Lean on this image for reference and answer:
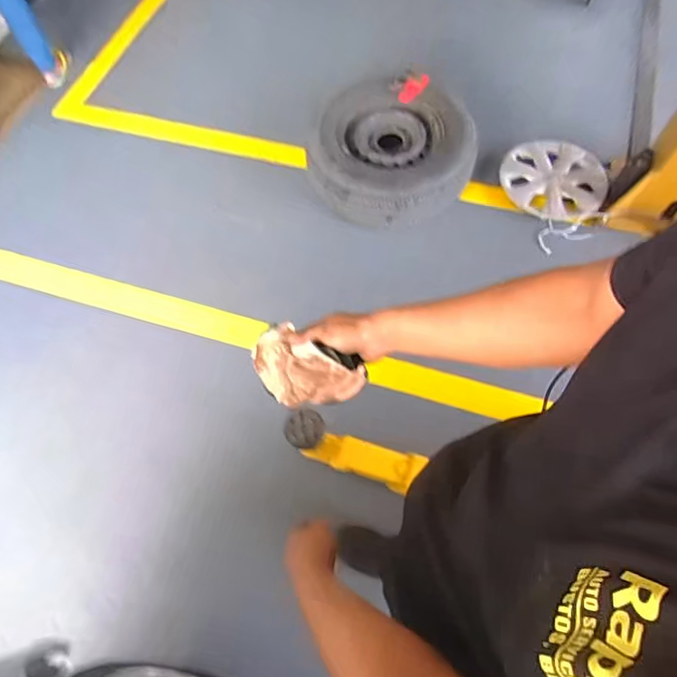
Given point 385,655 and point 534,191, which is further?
point 534,191

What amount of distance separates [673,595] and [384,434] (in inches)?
45.07

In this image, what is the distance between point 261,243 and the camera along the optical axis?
207.6 cm

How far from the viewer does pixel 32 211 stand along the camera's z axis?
6.714ft

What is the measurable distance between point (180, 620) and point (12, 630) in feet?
1.26

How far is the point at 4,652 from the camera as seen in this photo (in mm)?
1070

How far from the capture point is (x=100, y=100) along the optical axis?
2180 millimetres

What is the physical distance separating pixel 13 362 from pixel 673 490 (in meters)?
1.83

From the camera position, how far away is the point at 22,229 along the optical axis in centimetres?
204.3

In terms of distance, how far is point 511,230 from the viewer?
1.72 meters

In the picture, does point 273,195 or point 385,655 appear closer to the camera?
point 385,655

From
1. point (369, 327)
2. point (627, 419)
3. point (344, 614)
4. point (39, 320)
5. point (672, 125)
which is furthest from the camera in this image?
point (39, 320)

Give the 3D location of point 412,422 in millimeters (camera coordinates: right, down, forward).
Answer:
(213, 242, 1337)

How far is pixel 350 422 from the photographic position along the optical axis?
4.355 ft

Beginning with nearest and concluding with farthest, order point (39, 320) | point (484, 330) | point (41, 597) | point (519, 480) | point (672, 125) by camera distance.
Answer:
point (519, 480)
point (484, 330)
point (41, 597)
point (672, 125)
point (39, 320)

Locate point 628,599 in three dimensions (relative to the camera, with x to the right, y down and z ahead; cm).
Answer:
(12.1, 10.9, 19.3)

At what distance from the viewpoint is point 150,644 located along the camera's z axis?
1170 mm

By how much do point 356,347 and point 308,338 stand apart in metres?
0.07

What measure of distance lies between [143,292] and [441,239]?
1.17 metres

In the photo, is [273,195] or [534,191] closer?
[534,191]

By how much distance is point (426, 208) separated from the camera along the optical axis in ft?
5.49

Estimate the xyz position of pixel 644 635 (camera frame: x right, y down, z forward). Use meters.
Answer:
(0.120, 0.116, 0.181)

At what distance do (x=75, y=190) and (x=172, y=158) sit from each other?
48.3 centimetres
